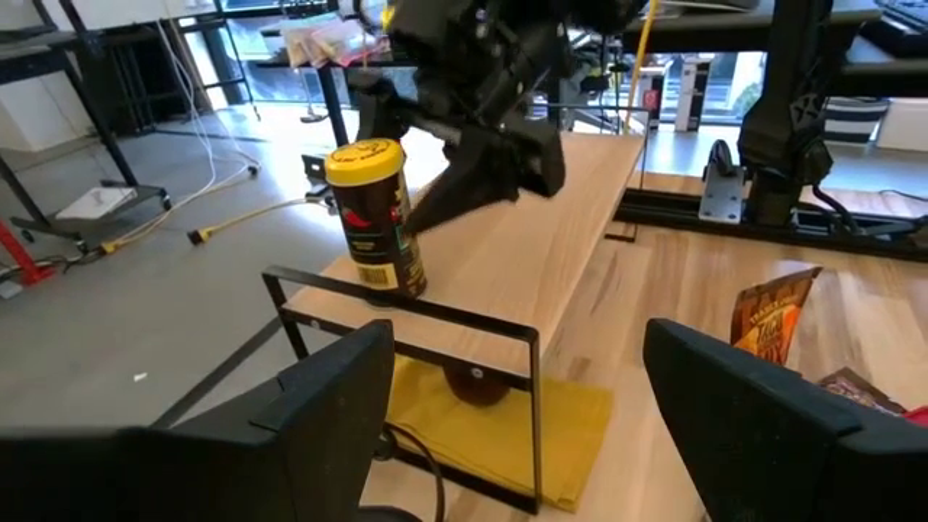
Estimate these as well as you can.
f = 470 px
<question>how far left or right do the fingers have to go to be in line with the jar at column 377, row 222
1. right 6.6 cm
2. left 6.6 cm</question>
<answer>2. left 6.6 cm</answer>
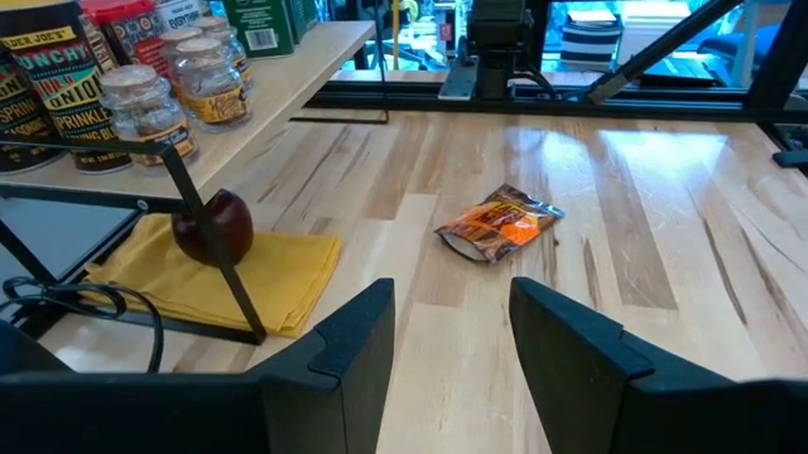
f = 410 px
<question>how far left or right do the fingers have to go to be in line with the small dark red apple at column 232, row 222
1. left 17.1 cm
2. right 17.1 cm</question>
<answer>1. left 17.1 cm</answer>
